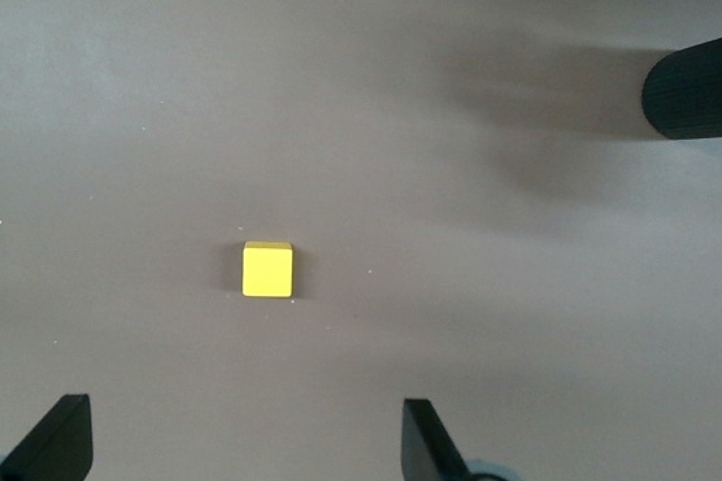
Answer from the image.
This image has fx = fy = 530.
jaw tips to the yellow block forward along the tool axis = 371 millimeters
